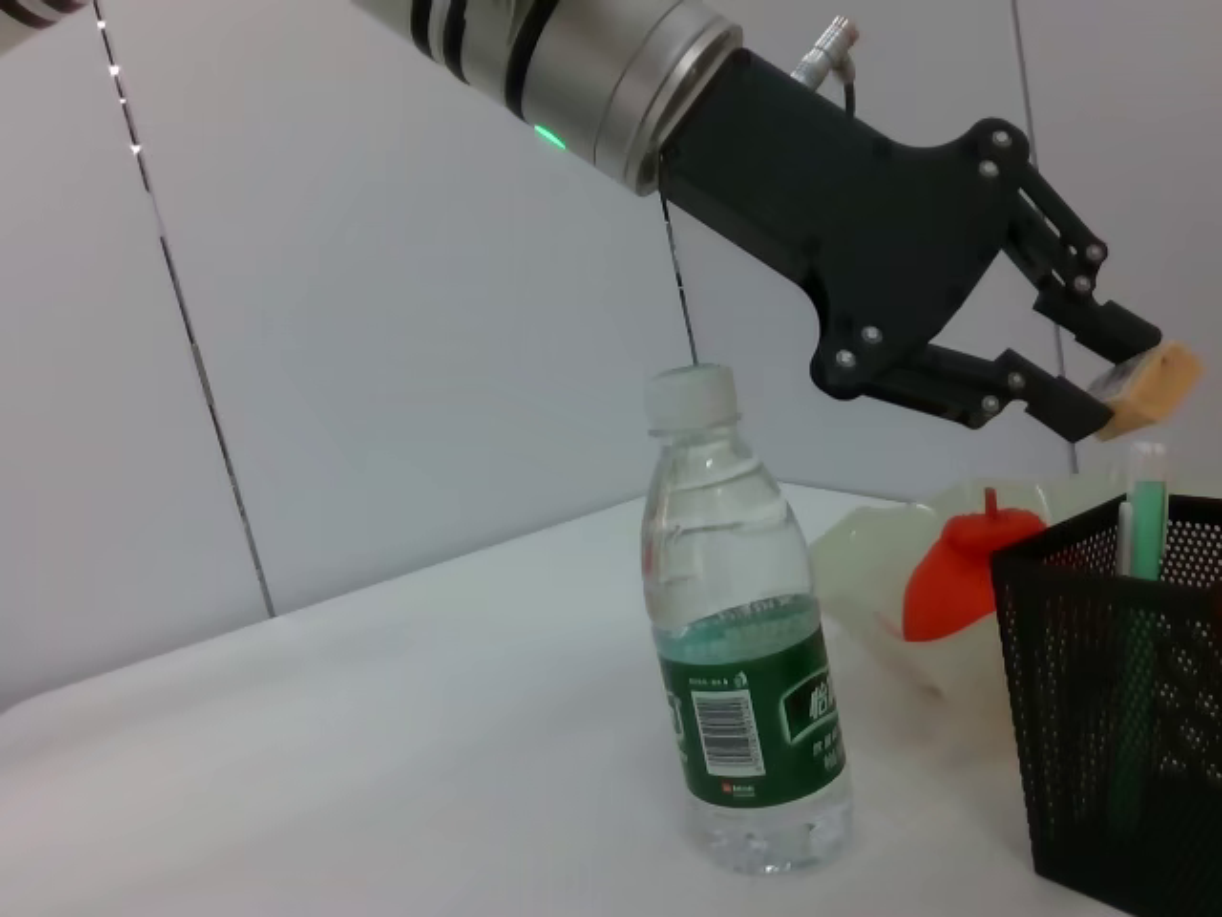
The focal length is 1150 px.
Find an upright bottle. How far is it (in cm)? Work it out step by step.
Position in the image: (739, 652)
Edge pixels: (681, 368), (789, 871)
Apparent size = √((789 − 681)² + (871 − 368)²) = 514 px
True size ≈ 17.8 cm
Depth = focal length × true size ÷ apparent size = 1150 × 17.8 ÷ 514 = 39.8 cm
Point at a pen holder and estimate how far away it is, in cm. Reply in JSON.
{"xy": [1125, 709], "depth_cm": 32.9}
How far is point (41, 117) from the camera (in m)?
0.79
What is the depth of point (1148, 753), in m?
0.33
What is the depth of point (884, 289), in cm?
33.4
